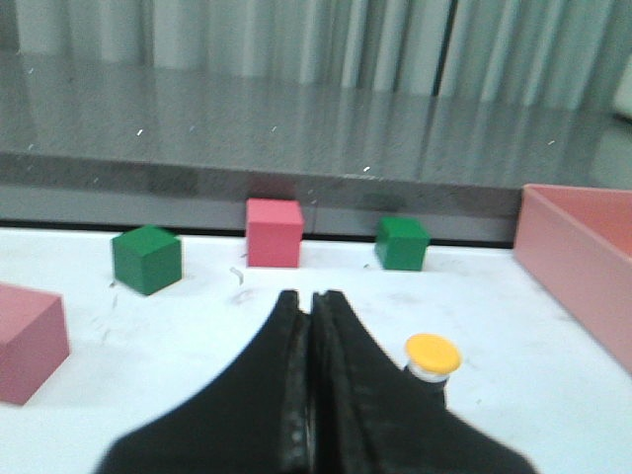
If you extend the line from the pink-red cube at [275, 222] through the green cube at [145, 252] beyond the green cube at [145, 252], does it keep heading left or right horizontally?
left
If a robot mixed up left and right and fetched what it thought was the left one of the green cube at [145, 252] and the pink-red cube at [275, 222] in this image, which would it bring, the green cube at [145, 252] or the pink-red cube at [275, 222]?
the pink-red cube
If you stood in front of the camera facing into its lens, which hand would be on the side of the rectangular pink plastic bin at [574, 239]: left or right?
left
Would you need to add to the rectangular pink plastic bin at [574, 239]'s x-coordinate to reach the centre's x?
no
